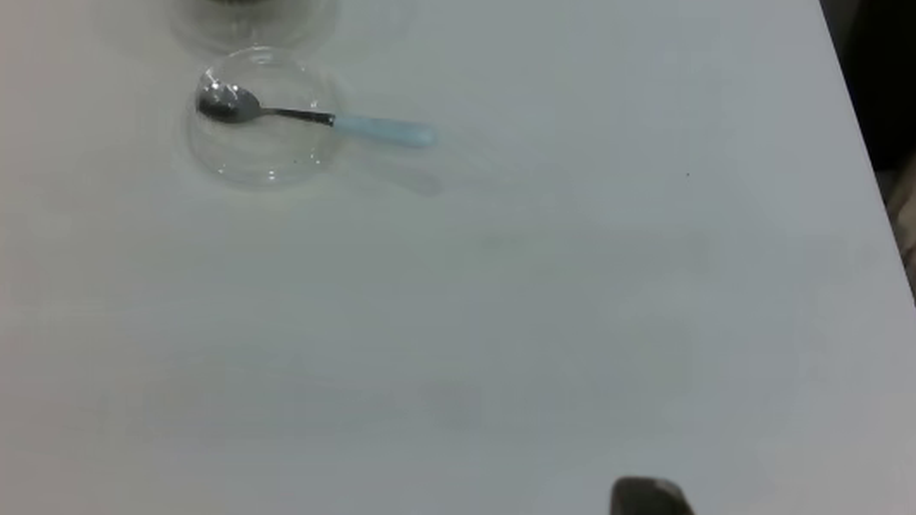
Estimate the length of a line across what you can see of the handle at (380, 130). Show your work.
True size ≈ 5.6 cm
Endpoints: (335, 125), (435, 137)
Apparent size = √((435 - 335)² + (137 - 125)²) = 101 px
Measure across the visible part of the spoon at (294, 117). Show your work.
True size ≈ 12.7 cm
Endpoints: (198, 96), (424, 145)
Apparent size = √((424 - 198)² + (145 - 96)²) = 231 px
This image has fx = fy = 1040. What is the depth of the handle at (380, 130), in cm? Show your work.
Distance = focal length × true size / apparent size = 1040 × 5.6 / 101 = 57.7 cm
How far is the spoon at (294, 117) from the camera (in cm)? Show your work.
Distance = focal length × true size / apparent size = 1040 × 12.7 / 231 = 57.2 cm
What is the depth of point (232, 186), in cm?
55.2
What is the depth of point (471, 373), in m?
0.501
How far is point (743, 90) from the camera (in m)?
0.593
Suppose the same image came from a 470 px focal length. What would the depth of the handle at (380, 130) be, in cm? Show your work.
Distance = focal length × true size / apparent size = 470 × 5.6 / 101 = 26.1 cm
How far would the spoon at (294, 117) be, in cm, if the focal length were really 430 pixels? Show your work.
Distance = focal length × true size / apparent size = 430 × 12.7 / 231 = 23.6 cm
